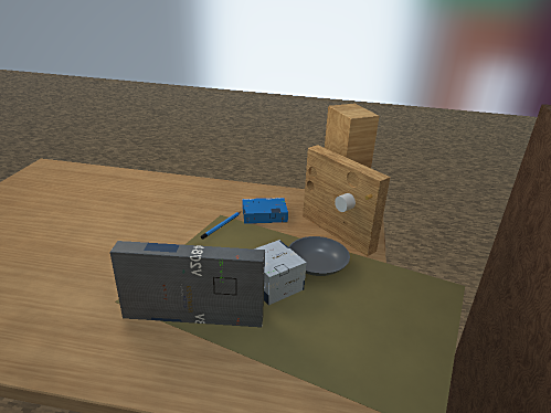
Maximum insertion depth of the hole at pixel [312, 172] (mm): 7
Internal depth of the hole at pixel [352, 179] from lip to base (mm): 6
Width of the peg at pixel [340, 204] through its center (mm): 33
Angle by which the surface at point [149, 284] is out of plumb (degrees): 0
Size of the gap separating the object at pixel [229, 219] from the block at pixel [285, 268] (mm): 157
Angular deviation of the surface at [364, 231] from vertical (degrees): 0
